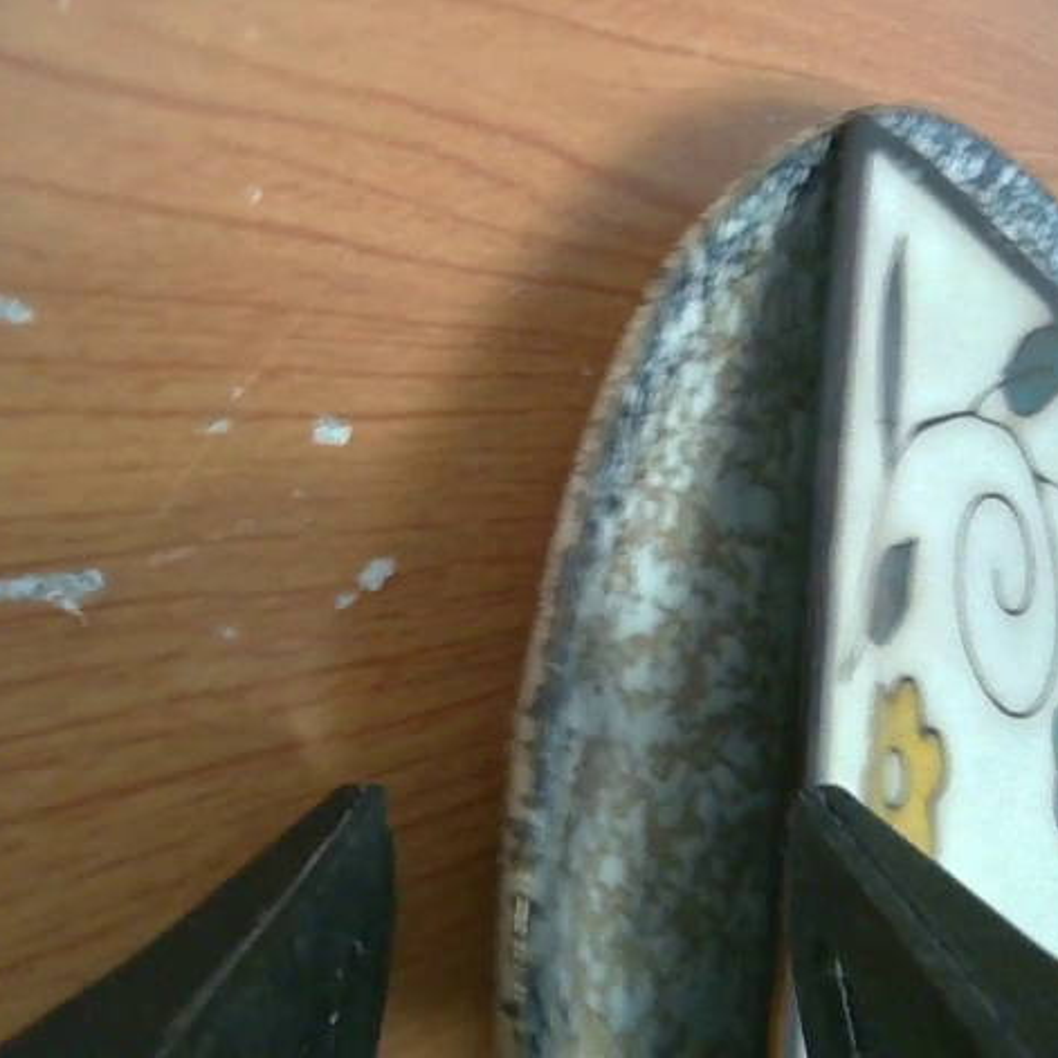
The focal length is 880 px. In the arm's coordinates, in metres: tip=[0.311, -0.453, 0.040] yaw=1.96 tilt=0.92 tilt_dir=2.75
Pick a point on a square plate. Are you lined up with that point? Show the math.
Square plate: pixel (1036, 632)
Where the gripper would land if it went straight down: (555, 835)
Gap right in the image: about 0.124 m
Gap up in the image: about 0.025 m
Image right, in the arm's axes = (cos(yaw), sin(yaw)) = (cos(1.96), sin(1.96)) = (-0.379, 0.925)
Image up, in the arm's axes = (-sin(yaw), cos(yaw)) = (-0.925, -0.379)
Move = gap right * image right + gap up * image up = 0.124 * (-0.379, 0.925) + 0.025 * (-0.925, -0.379) = (-0.070, 0.105) m
Target = tip + move = (0.311, -0.453) + (-0.070, 0.105) = (0.241, -0.348) m
Length of the move = sqrt((-0.070)^2 + 0.105^2) = 0.126 m
Lined up (within 0.02 m)? 0.126 >= 0.02, so no
